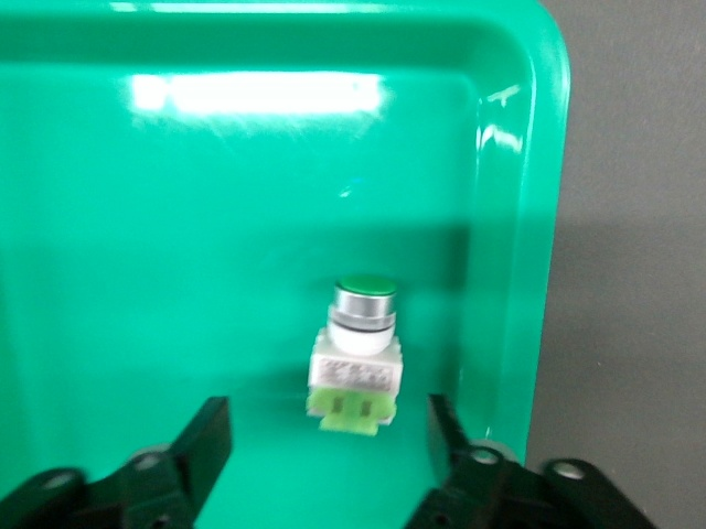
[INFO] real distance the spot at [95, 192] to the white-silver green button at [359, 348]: 5.3 inches.
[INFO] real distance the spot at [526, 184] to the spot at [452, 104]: 1.8 inches.
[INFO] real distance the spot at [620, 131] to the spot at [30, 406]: 11.9 inches.
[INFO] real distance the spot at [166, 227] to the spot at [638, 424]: 9.6 inches.
